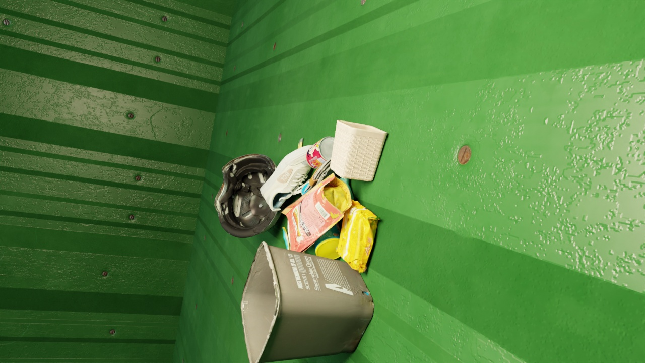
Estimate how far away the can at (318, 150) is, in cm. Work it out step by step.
Edges: (306, 158), (333, 140)
Real size across the view: about 8.5 cm
Size in pixels = sqrt((333 - 306)^2 + (158 - 140)^2) = 32 px
Focal length: about 460 px
Depth = focal length * real size / size in pixels = 460 * 8.5 / 32 = 122.2 cm
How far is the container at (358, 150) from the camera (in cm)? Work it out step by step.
Edges: (362, 123), (353, 179)
Real size across the view: about 12.2 cm
Size in pixels = sqrt((362 - 353)^2 + (179 - 123)^2) = 57 px
Depth = focal length * real size / size in pixels = 460 * 12.2 / 57 = 98.5 cm
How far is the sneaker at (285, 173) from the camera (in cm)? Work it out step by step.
Edges: (312, 145), (266, 203)
Real size across the view: about 21.0 cm
Size in pixels = sqrt((312 - 266)^2 + (203 - 145)^2) = 74 px
Depth = focal length * real size / size in pixels = 460 * 21.0 / 74 = 130.5 cm
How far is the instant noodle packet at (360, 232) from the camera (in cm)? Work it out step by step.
Edges: (364, 206), (350, 267)
Real size across the view: about 13.1 cm
Size in pixels = sqrt((364 - 350)^2 + (267 - 206)^2) = 63 px
Depth = focal length * real size / size in pixels = 460 * 13.1 / 63 = 95.7 cm
